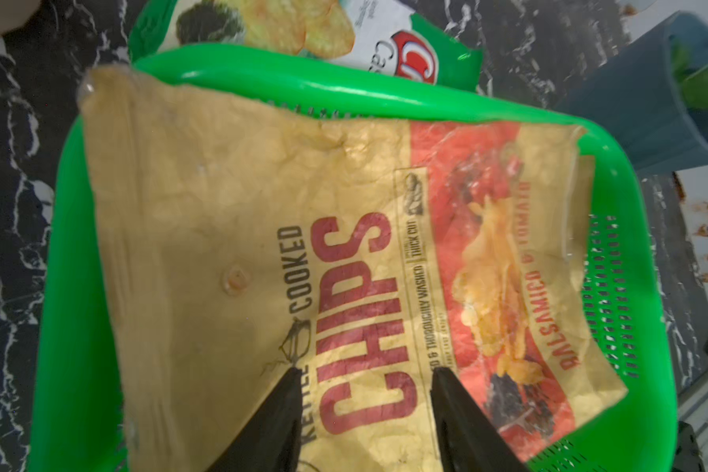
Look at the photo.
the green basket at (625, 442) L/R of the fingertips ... right
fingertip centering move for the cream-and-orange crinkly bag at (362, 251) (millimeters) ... left 5, up 15
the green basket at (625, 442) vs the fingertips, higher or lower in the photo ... lower
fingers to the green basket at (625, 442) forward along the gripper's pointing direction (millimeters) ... 59
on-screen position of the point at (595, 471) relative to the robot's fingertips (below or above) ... below
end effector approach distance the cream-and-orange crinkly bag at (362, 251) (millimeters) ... 61
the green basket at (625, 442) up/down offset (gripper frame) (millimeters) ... down 154
